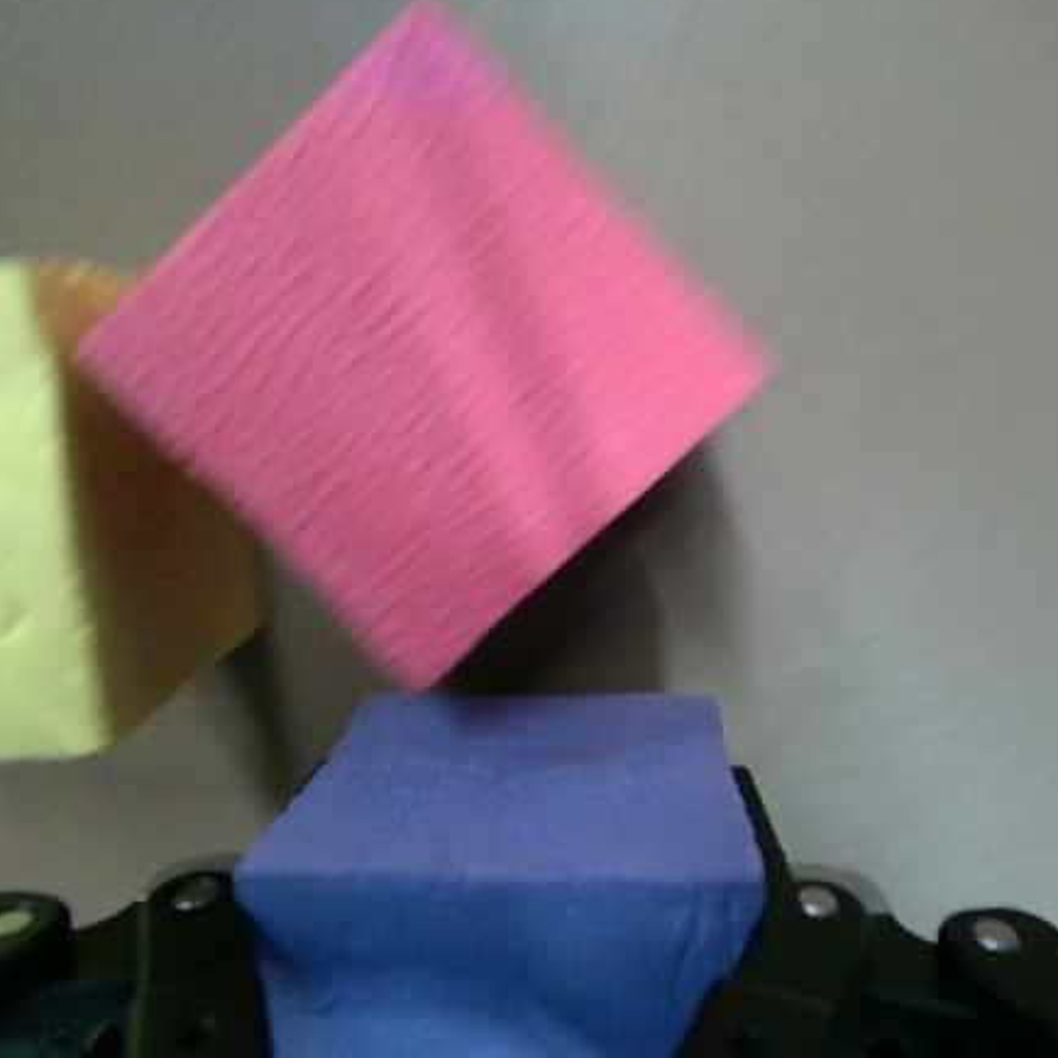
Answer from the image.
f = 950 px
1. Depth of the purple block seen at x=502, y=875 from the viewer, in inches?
4.3 in
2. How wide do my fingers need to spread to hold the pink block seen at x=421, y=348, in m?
0.058 m
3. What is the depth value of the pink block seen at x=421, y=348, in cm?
11.2 cm
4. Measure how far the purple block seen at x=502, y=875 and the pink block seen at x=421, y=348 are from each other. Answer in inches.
2.5 in
